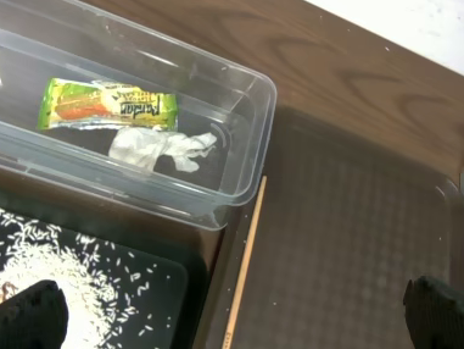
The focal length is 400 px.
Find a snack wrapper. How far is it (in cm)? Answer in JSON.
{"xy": [101, 104], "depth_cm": 40.9}
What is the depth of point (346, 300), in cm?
42.7
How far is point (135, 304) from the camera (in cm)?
36.4
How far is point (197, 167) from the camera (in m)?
0.423
